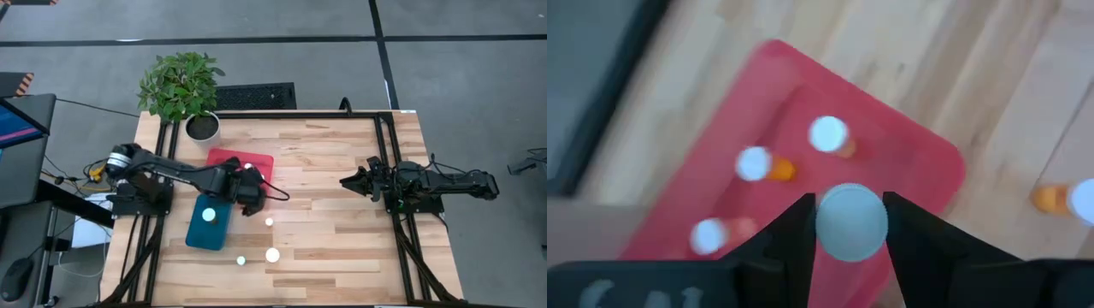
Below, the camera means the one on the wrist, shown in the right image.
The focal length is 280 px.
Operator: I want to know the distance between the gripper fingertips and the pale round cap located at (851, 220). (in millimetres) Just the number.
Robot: 16
